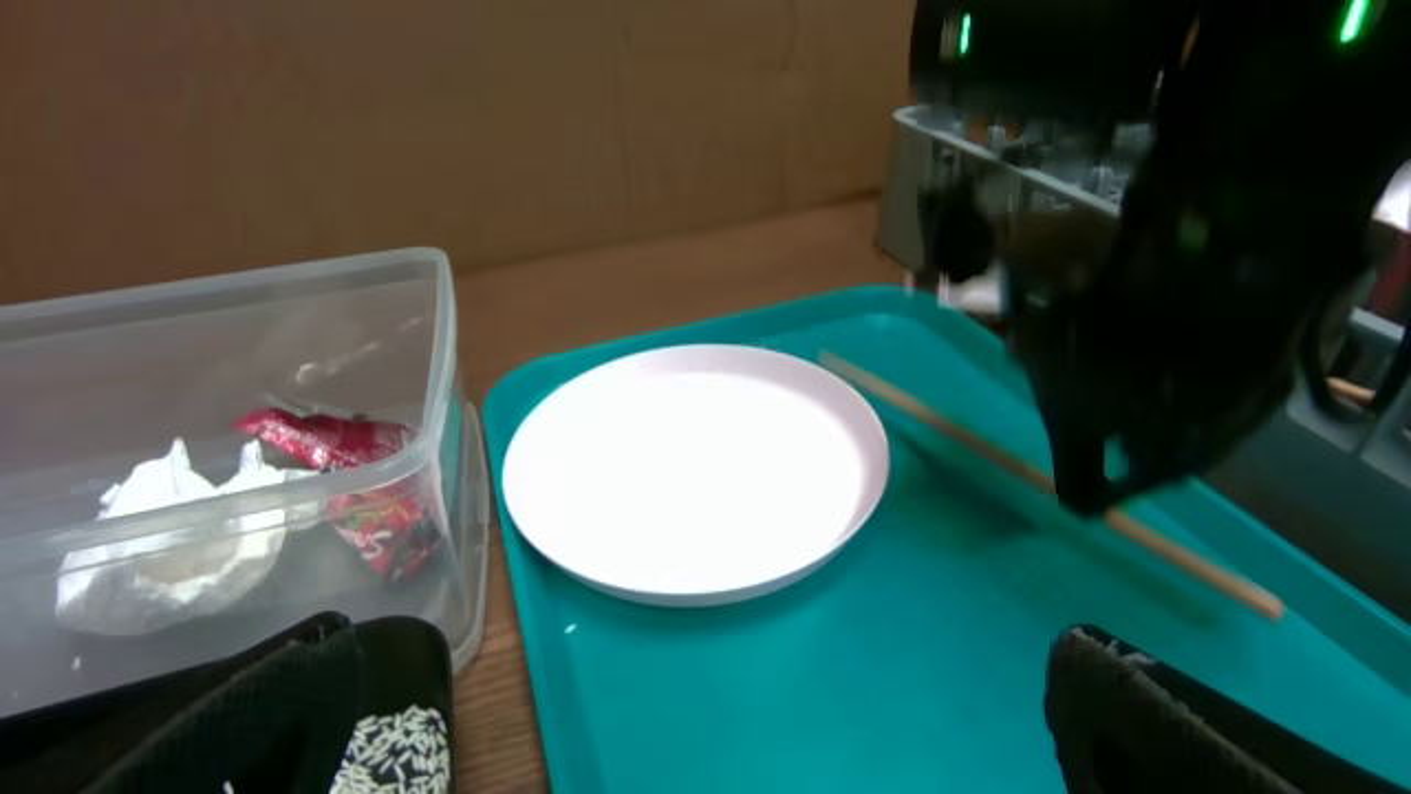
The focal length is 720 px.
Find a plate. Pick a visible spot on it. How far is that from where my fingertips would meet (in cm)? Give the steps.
Where the fingertips would meet: pixel (700, 652), depth ≈ 9.5 cm
Plate: pixel (693, 481), depth ≈ 35.6 cm
Forward = object depth - fingertip depth = 35.6 - 9.5 = 26.1 cm
Right of the fingertips ≈ -0.6 cm
Down from the fingertips ≈ 0.7 cm
Distance = sqrt(forward^2 + right^2 + down^2) = sqrt(26.1^2 + (-0.6)^2 + 0.7^2) = 26.1 cm
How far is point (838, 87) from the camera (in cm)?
61.5
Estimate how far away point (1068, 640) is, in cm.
9.2
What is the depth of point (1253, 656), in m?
0.268
